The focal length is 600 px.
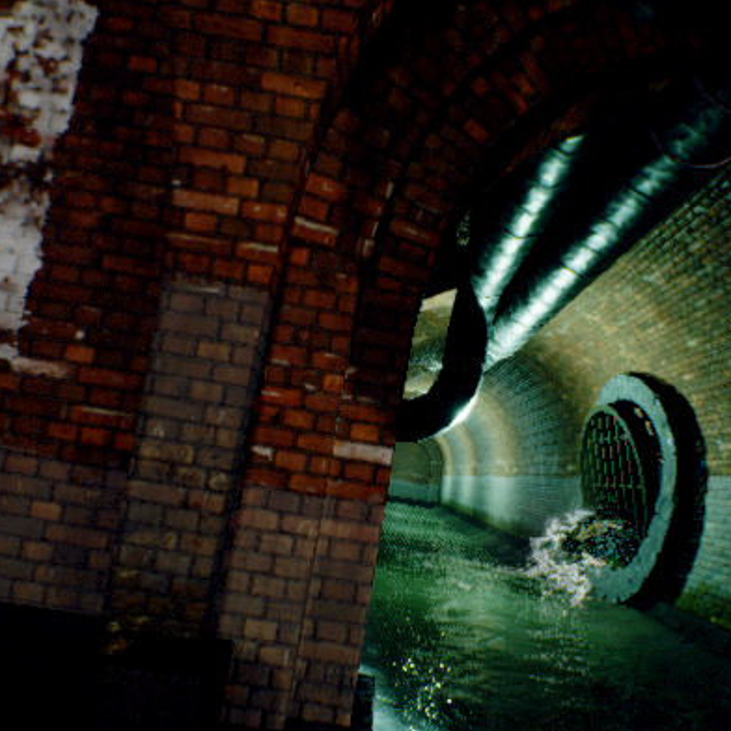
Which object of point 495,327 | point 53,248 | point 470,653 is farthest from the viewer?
point 495,327

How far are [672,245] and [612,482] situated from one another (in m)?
4.06

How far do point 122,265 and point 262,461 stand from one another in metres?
1.17

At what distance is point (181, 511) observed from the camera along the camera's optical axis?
256cm

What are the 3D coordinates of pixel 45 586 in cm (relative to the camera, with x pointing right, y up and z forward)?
(-144, -100, 269)

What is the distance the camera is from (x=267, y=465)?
105 inches

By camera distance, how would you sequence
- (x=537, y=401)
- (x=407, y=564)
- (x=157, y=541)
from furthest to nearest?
(x=537, y=401) → (x=407, y=564) → (x=157, y=541)

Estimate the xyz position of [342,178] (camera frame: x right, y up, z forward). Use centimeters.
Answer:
(-10, 86, 288)

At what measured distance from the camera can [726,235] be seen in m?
5.66

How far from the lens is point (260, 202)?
9.04ft

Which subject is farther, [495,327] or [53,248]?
[495,327]

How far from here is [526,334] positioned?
8.00 m

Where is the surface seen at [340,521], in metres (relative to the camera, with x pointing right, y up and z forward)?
(-0.11, -0.74, 2.77)

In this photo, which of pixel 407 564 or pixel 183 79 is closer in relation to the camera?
pixel 183 79

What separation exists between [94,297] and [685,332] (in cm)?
669

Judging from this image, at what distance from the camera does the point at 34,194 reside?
3.04 metres

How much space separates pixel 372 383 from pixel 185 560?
3.78 feet

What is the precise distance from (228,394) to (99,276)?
0.91m

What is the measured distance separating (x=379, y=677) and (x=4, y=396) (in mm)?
3315

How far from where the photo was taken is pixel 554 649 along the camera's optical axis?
269 inches

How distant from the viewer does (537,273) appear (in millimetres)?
6270

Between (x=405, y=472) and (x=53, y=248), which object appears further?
(x=405, y=472)

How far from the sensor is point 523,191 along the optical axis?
5.14 meters
